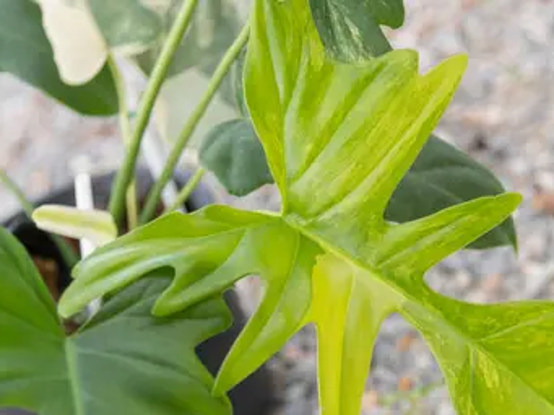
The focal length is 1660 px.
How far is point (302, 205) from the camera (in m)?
0.571
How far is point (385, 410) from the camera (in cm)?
77.9
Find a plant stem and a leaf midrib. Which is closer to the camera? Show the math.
Plant stem: at (194, 122), depth ≈ 64.3 cm
Leaf midrib: at (436, 316), depth ≈ 55.8 cm
Compare the depths: 55.8 < 64.3
Answer: leaf midrib
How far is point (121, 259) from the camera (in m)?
0.557
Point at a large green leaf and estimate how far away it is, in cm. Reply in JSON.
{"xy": [408, 200], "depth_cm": 63.4}
